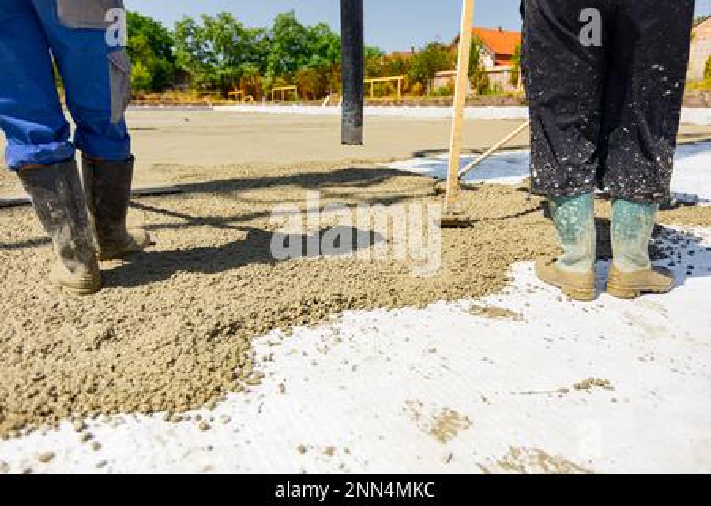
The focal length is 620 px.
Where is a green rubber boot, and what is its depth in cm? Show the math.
Position in the image: (65, 225)
Edges: (46, 166), (86, 294)
Apparent span = sqrt((86 - 46)**2 + (294 - 166)**2) = 134 px
Physical span ~ 32.8 cm
Distance from the camera = focal length * physical span / apparent span = 620 * 32.8 / 134 = 151.8 cm
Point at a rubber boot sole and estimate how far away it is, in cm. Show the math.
Position in the image: (634, 288)
Edges: (607, 288), (673, 285)
Apparent span = sqrt((673 - 607)**2 + (288 - 285)**2) = 66 px
Physical span ~ 17.0 cm
Distance from the camera = focal length * physical span / apparent span = 620 * 17.0 / 66 = 159.7 cm
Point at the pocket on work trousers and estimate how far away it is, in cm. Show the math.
Position in the image: (119, 84)
Edges: (117, 122), (120, 49)
Apparent span = sqrt((120 - 117)**2 + (122 - 49)**2) = 73 px
Physical span ~ 18.5 cm
Distance from the camera = focal length * physical span / apparent span = 620 * 18.5 / 73 = 157.1 cm
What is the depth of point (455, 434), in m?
1.158
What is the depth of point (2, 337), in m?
1.372
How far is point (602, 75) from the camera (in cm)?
154.7
